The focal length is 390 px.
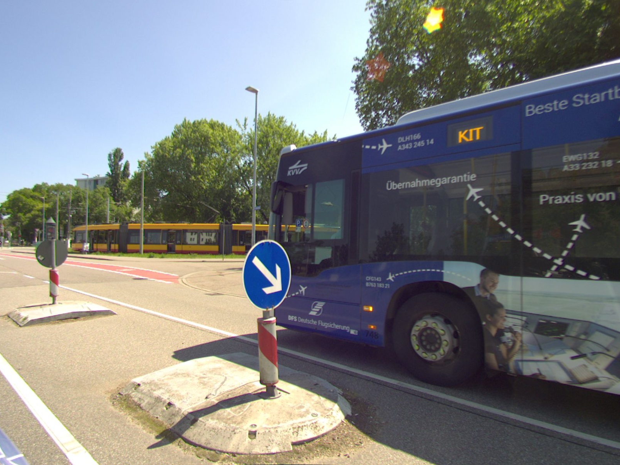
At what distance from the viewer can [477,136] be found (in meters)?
3.94

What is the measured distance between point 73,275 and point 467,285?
17.8 meters

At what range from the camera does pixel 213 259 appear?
1292 inches

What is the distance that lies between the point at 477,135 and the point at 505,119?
0.89ft

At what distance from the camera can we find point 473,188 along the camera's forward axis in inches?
155

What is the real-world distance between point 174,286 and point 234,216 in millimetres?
38943

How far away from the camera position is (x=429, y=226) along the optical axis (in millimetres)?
4176

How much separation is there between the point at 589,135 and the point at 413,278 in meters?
1.97

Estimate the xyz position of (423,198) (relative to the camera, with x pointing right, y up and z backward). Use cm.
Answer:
(122, 36, -427)

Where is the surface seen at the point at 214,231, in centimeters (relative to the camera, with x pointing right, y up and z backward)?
(-955, 12, -3820)

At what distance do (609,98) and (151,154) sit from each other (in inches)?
2550

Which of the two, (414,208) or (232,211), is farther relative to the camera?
(232,211)

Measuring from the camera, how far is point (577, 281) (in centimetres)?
332

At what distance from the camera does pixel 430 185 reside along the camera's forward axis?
4.28m

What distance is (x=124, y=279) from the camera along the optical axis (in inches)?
622

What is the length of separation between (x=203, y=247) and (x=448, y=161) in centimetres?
3635

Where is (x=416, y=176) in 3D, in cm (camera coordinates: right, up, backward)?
(117, 60, -433)

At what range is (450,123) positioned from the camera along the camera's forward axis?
416 cm

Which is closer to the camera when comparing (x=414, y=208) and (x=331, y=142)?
(x=414, y=208)

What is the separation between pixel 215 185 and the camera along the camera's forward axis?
52203 millimetres

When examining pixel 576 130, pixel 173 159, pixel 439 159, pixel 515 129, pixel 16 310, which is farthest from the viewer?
pixel 173 159

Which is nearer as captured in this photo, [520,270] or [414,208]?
[520,270]

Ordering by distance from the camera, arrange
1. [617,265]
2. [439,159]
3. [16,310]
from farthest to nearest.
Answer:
[16,310], [439,159], [617,265]
